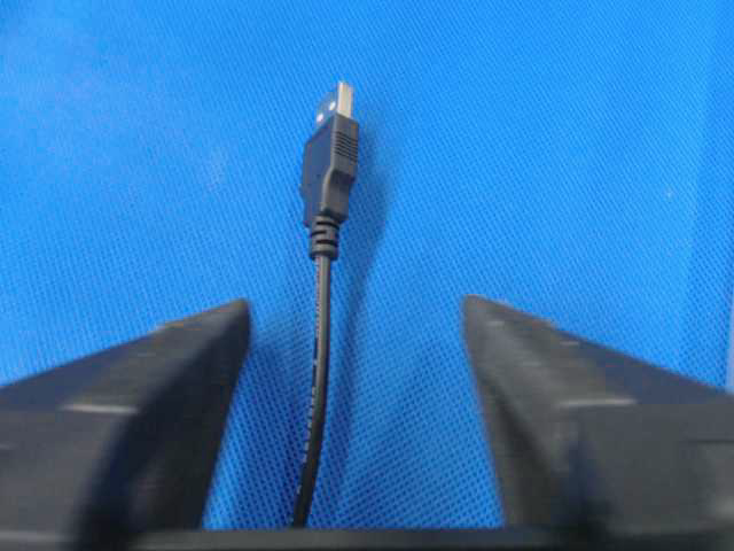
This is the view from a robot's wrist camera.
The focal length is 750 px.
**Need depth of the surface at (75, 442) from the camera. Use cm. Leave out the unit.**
8.4

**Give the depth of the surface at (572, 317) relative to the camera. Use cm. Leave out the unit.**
17.7

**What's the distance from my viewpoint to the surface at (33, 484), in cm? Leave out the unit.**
7.8

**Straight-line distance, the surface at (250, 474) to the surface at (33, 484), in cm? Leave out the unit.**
8.3

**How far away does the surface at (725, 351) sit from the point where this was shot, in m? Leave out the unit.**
0.173

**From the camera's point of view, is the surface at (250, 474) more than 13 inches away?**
no

